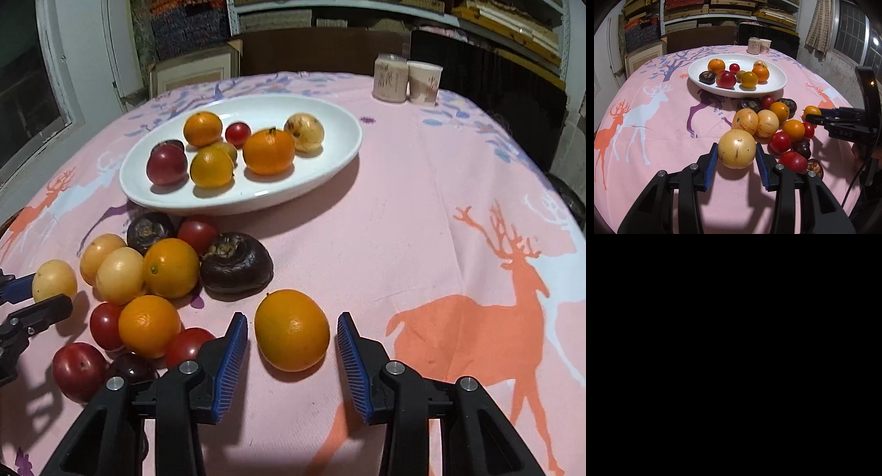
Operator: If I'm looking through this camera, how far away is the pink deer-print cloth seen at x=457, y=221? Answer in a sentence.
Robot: Relative to the camera, the pink deer-print cloth seen at x=457, y=221 sits at a depth of 17.9cm.
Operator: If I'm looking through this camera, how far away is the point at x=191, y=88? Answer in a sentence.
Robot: Relative to the camera, the point at x=191, y=88 sits at a depth of 57.7cm.
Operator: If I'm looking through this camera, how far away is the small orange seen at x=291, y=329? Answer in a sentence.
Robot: Relative to the camera, the small orange seen at x=291, y=329 sits at a depth of 10.7cm.
